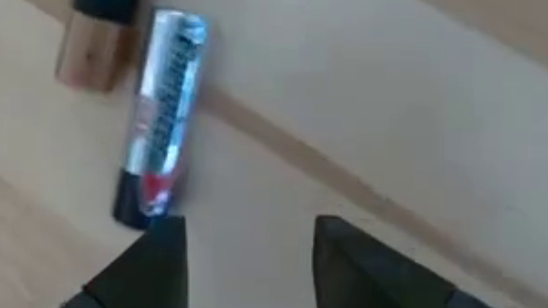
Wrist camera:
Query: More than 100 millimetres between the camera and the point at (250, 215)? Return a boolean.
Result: True
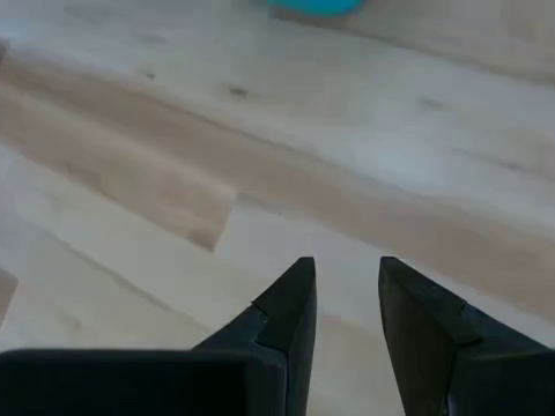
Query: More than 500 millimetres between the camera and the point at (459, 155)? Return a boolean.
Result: False
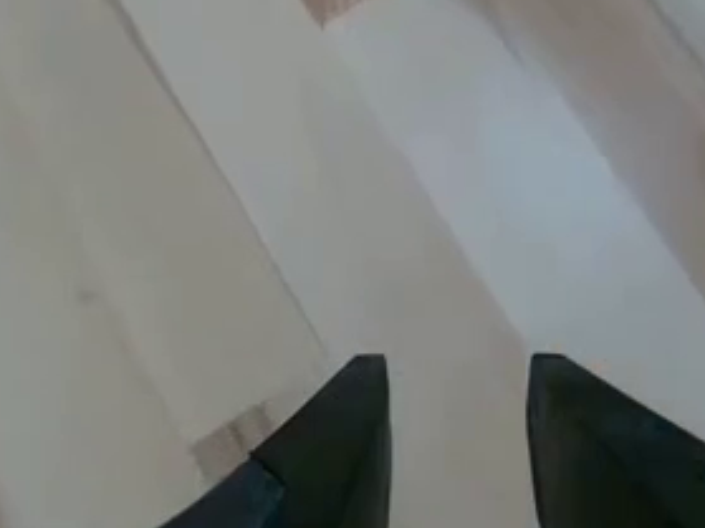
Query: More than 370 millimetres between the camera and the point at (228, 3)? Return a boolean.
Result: False
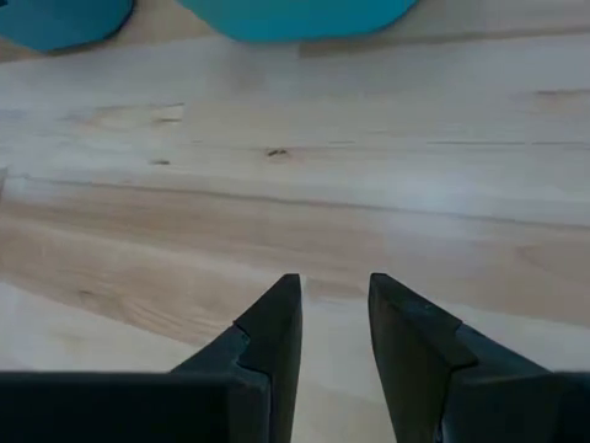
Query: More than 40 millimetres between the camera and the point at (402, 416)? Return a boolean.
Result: True
